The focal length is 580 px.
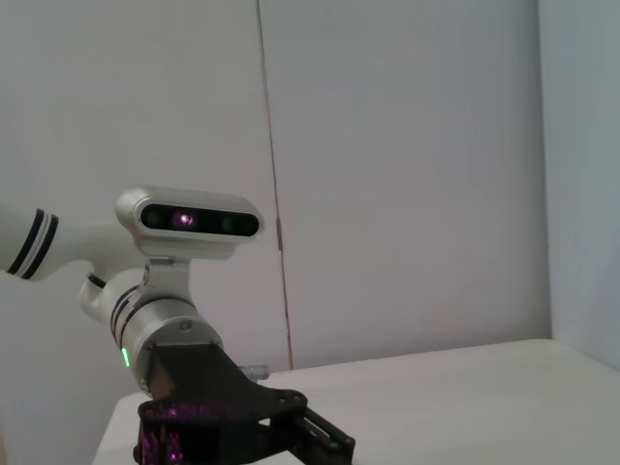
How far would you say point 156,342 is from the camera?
0.35 metres

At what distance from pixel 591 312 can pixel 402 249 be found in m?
0.26

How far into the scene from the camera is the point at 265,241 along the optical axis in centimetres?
79.2

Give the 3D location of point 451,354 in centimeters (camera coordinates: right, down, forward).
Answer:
(18.9, 16.7, 82.1)

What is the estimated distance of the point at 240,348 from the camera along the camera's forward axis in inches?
31.84

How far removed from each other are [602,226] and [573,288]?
0.11 metres

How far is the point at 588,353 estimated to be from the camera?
2.589 feet

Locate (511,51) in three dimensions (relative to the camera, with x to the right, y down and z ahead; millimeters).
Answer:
(267, -251, 812)

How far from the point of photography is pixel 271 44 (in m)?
0.75

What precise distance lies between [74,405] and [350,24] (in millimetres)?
618

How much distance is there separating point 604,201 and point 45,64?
69.7 cm

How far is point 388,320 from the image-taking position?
0.84m

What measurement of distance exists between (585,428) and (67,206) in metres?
0.64

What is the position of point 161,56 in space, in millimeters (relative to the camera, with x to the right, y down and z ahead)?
(-192, -220, 732)

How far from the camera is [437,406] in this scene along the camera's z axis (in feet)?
2.12

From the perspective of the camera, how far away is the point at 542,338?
2.917 feet

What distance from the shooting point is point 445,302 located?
0.85 meters

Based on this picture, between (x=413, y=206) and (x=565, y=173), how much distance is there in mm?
205
